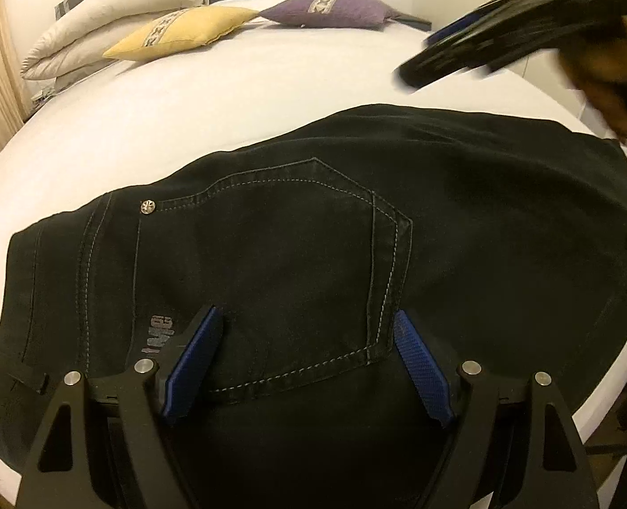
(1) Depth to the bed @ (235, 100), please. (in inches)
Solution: about 13.5 inches
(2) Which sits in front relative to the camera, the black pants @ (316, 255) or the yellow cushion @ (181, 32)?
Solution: the black pants
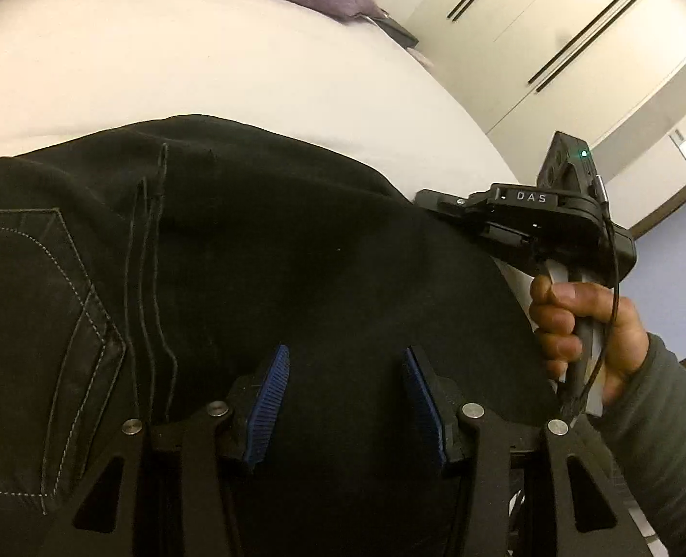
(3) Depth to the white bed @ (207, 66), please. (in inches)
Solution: about 8.8 inches
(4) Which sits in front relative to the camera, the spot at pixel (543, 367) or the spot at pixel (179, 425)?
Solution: the spot at pixel (179, 425)
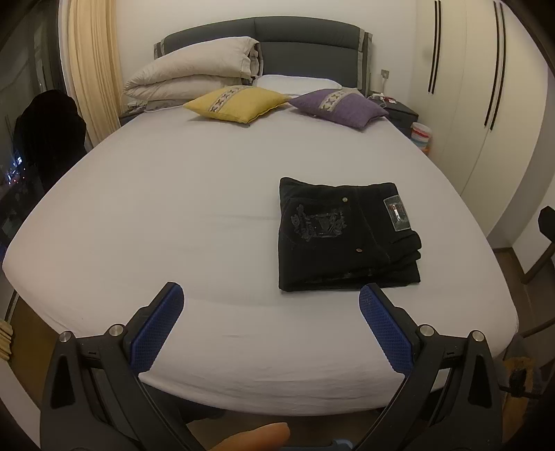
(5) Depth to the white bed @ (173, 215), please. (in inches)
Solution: about 14.5 inches
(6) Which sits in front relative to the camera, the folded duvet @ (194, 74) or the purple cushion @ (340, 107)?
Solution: the purple cushion
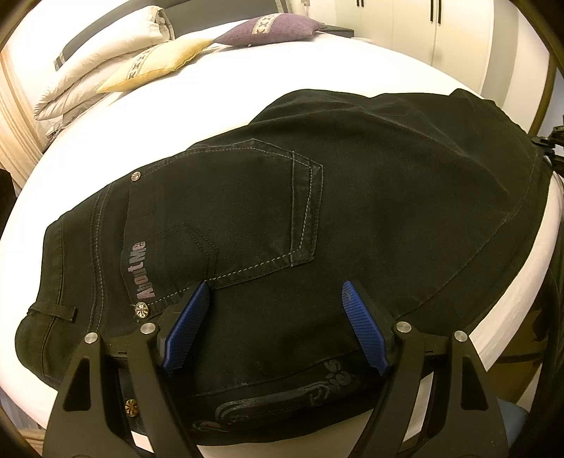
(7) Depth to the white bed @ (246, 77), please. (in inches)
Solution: about 15.2 inches
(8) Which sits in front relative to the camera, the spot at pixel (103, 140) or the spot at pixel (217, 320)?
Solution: the spot at pixel (217, 320)
